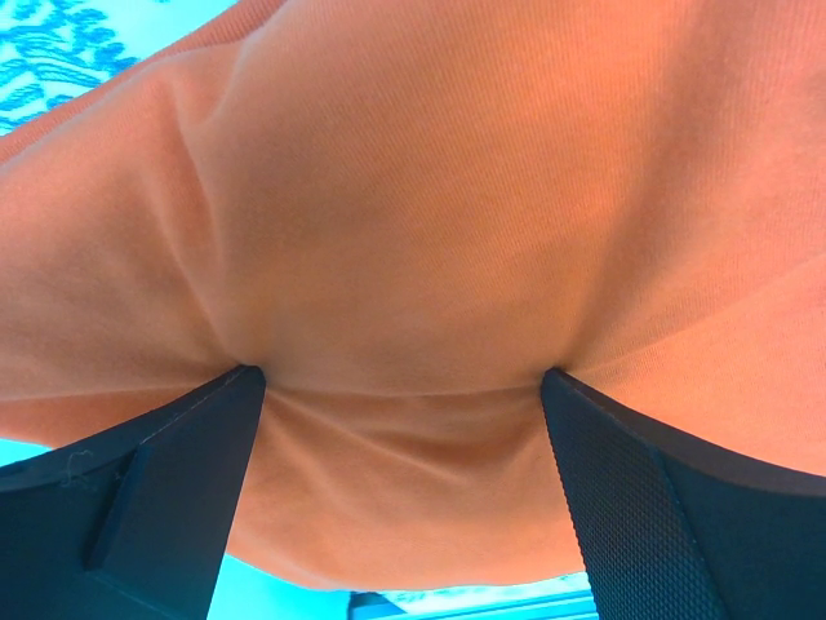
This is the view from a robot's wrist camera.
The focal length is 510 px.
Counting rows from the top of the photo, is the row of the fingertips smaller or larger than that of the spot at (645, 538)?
smaller
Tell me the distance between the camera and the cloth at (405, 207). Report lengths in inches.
4.2
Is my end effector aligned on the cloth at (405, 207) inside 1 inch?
no
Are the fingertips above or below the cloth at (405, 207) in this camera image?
below
